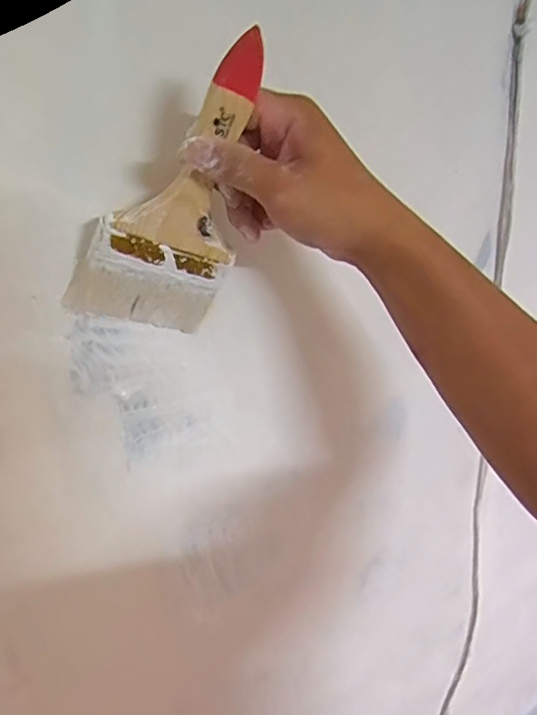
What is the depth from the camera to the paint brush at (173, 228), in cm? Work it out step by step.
Opposite edges: (252, 26), (165, 328)
Physical span parallel to the image plane ≈ 19.4 cm
Span in pixels = √((252 - 165)² + (328 - 26)²) = 314 px
Focal length ≈ 570 px
Distance = focal length · physical span / span in pixels = 570 · 19.4 / 314 = 35.2 cm
